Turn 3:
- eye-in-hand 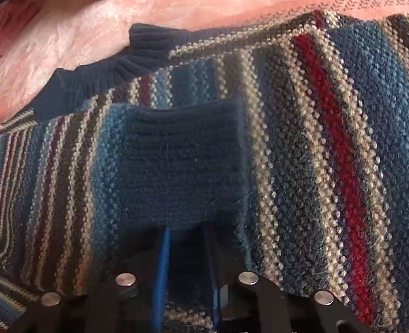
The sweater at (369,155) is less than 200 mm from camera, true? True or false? true
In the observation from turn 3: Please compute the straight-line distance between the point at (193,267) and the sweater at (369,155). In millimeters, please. approx. 99 mm
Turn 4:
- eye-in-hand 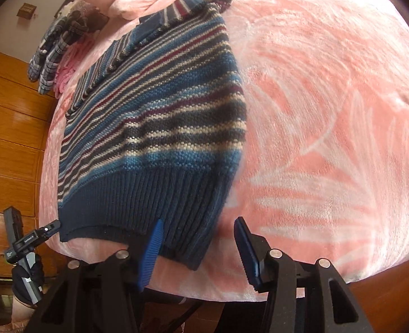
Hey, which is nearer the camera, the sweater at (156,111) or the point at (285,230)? the point at (285,230)
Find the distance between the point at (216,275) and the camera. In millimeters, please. approx. 132 mm
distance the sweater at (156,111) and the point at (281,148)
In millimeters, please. approx. 154 mm
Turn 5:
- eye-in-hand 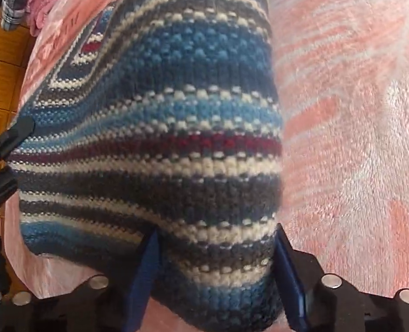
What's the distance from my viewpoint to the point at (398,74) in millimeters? approx. 93 mm
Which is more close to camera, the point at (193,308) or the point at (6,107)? the point at (193,308)
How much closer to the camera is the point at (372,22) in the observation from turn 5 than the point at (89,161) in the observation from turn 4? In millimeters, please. 171 mm
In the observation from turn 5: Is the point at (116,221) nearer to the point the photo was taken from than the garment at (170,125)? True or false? false
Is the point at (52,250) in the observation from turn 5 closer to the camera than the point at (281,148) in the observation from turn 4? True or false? false
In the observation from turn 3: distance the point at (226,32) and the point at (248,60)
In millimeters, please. approx. 47 mm
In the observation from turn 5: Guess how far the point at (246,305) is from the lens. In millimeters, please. approx. 96 mm
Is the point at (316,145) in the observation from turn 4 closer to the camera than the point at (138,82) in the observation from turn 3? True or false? true
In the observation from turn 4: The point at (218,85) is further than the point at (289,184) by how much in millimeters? approx. 43 mm
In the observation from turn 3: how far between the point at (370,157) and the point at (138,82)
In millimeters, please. approx. 153 mm
